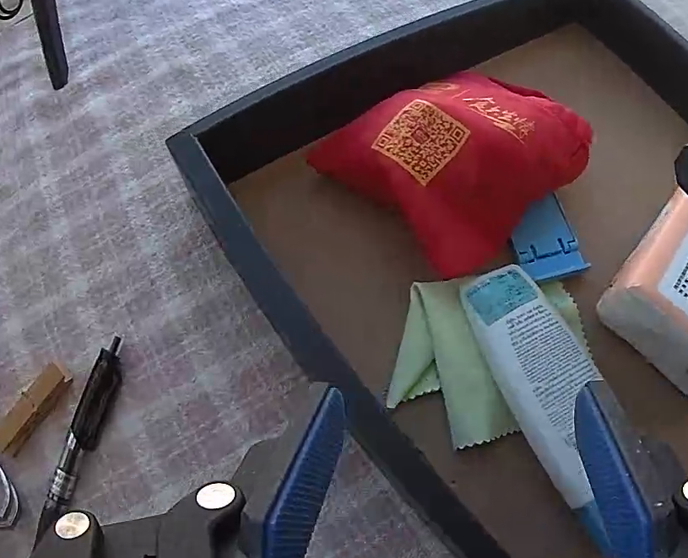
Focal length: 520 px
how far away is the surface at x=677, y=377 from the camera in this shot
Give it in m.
0.217 meters

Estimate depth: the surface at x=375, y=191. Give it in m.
0.239 meters

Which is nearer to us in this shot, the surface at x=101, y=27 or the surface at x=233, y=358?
the surface at x=233, y=358

